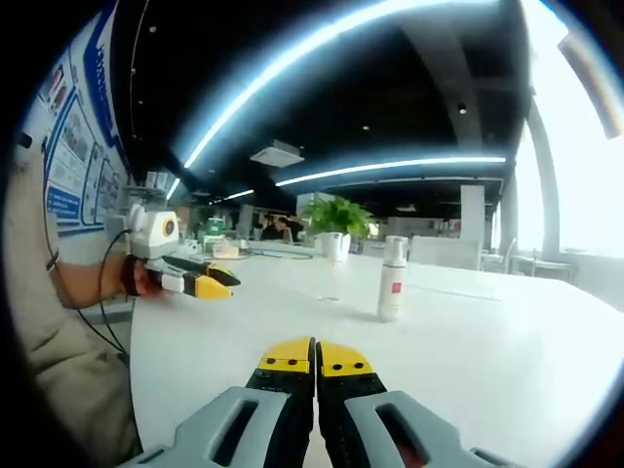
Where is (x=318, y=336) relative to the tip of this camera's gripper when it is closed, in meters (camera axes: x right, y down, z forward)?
(-0.016, 0.053, 0.089)

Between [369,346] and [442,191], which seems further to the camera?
[442,191]

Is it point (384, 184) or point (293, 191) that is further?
point (293, 191)

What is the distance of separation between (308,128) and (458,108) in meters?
2.320

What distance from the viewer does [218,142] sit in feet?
11.077

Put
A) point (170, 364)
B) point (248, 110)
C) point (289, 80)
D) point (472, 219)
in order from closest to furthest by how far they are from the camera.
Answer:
point (170, 364), point (289, 80), point (248, 110), point (472, 219)

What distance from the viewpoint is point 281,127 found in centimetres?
297.9

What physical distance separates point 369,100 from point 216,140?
2879mm

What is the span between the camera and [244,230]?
4.958 m

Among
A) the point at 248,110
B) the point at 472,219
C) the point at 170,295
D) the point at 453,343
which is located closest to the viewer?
the point at 453,343

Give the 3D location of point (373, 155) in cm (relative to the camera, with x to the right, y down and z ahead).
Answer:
(98.3, -163.0, 362.0)

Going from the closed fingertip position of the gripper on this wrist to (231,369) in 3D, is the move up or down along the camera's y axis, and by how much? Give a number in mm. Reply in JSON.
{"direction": "down", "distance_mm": 49}

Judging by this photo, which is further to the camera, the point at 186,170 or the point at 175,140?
the point at 186,170

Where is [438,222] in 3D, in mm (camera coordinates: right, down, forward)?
(2971, -467, 4699)

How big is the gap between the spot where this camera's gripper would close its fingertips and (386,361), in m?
0.087

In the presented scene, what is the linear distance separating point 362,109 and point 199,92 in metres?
2.338

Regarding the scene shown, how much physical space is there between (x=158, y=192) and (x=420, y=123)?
5610mm

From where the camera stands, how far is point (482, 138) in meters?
2.262

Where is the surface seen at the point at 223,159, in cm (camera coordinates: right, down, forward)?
(-221.4, -183.6, 401.2)

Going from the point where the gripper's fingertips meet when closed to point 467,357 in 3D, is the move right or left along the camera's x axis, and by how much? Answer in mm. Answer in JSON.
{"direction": "right", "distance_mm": 141}

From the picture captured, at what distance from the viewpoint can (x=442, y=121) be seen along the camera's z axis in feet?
7.340

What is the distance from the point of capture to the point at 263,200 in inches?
208.24

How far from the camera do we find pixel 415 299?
1.254 ft

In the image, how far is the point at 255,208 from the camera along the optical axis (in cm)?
507.2

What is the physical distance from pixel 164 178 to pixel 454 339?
5.591 m

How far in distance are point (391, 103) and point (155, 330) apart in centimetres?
297.6

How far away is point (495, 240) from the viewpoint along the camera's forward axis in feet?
11.913
